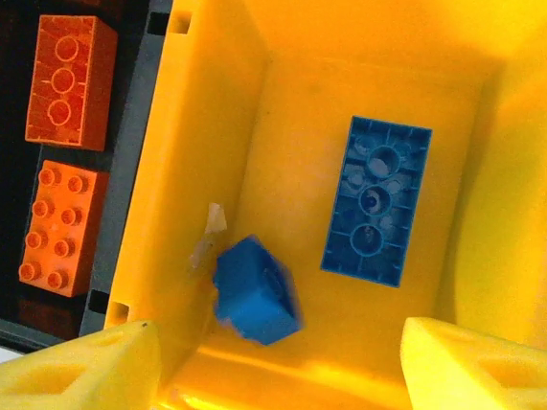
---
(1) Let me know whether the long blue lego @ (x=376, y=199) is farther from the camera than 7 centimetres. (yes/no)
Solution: yes
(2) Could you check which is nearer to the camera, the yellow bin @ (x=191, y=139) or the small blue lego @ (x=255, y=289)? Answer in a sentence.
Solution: Looking at the yellow bin @ (x=191, y=139) and the small blue lego @ (x=255, y=289), what sits nearer the lens is the yellow bin.
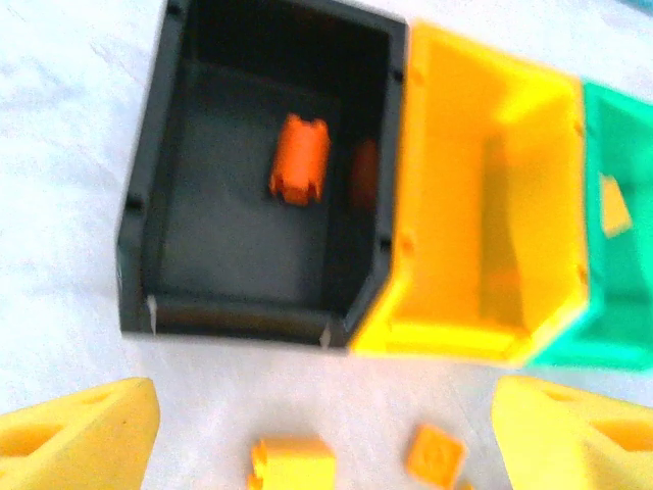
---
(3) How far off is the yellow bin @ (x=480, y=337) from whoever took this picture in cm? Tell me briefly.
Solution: The yellow bin @ (x=480, y=337) sits 24.0 centimetres from the camera.
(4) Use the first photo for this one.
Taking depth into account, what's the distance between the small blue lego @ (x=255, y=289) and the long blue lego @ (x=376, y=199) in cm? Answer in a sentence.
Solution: From the small blue lego @ (x=255, y=289) to the long blue lego @ (x=376, y=199) it is 5.9 centimetres.
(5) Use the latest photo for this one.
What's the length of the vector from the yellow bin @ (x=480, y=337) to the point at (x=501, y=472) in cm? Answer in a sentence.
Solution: distance from the yellow bin @ (x=480, y=337) to the point at (x=501, y=472) is roughly 11.9 centimetres
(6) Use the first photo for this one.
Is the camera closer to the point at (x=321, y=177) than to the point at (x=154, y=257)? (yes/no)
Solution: no
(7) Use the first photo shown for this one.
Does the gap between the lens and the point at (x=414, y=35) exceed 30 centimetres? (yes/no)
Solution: no
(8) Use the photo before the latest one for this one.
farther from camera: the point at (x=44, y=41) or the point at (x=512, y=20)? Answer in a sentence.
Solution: From the camera's viewpoint, the farther of the point at (x=44, y=41) and the point at (x=512, y=20) is the point at (x=44, y=41).
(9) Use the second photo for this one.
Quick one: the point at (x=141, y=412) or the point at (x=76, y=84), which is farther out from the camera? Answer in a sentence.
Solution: Between the point at (x=76, y=84) and the point at (x=141, y=412), the one lying at greater depth is the point at (x=76, y=84).
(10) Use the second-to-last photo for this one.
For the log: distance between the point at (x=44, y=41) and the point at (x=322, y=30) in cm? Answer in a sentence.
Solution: From the point at (x=44, y=41) to the point at (x=322, y=30) it is 13.9 centimetres.
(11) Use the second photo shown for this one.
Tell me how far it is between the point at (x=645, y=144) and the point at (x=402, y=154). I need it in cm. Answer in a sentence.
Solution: Going straight from the point at (x=645, y=144) to the point at (x=402, y=154) covers 22.5 centimetres.
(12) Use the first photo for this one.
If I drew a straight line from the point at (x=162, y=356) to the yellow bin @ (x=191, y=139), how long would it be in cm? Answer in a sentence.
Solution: The yellow bin @ (x=191, y=139) lies at a distance from the point at (x=162, y=356) of about 7.8 centimetres.
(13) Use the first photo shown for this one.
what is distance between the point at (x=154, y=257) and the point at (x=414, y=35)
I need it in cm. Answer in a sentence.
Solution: The vector from the point at (x=154, y=257) to the point at (x=414, y=35) has a length of 12.0 centimetres.
